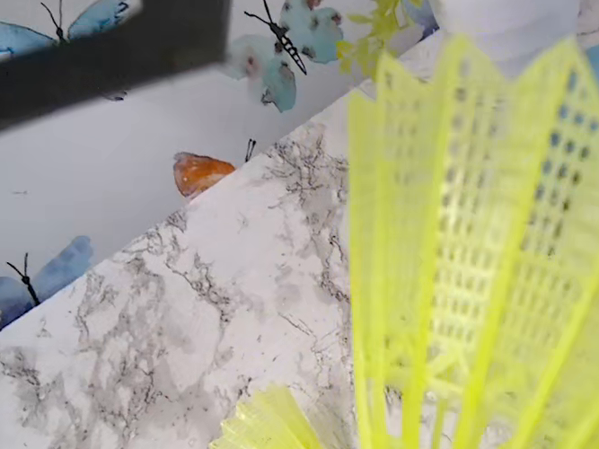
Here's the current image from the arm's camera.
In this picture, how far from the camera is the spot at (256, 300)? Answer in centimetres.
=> 47.3 centimeters
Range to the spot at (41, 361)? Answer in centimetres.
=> 53.7 centimeters
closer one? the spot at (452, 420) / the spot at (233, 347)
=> the spot at (452, 420)
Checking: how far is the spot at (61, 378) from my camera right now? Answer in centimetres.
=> 50.9 centimeters
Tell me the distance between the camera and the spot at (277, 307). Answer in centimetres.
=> 45.6 centimeters
